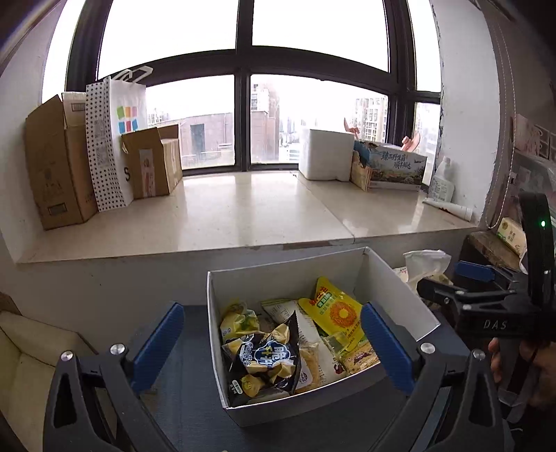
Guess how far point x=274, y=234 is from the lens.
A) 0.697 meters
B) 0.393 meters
B
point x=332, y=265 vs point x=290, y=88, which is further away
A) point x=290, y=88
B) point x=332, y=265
A
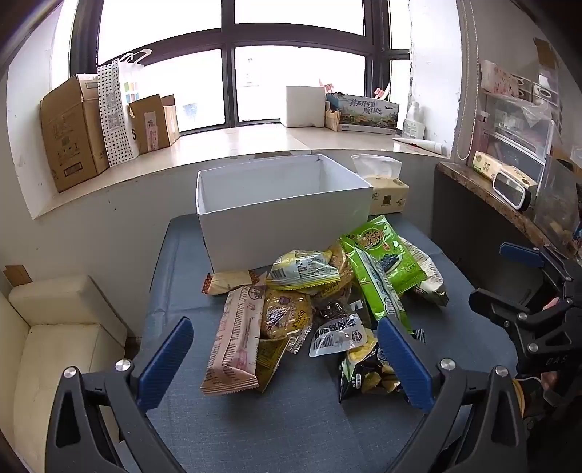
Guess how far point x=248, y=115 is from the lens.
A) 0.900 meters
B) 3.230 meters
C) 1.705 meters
A
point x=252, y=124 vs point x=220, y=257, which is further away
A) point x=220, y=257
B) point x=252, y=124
B
